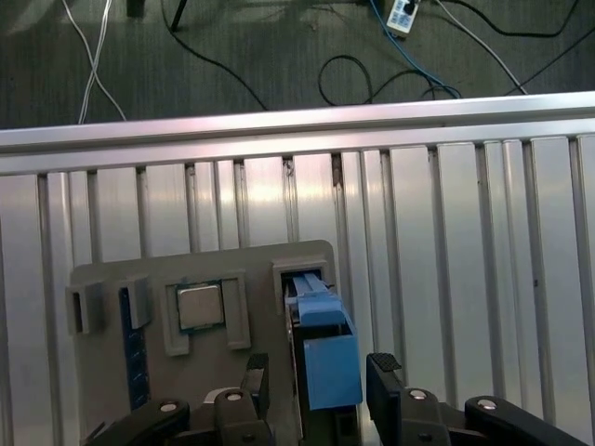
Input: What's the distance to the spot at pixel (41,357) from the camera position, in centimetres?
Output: 29.4 cm
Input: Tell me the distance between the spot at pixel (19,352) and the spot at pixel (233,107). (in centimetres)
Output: 98.3 cm
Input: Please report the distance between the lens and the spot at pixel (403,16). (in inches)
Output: 45.2 in
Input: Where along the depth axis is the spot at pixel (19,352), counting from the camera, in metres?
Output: 0.294 m
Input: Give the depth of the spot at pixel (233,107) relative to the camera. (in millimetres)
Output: 1154 mm
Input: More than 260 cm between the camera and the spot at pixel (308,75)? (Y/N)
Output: N
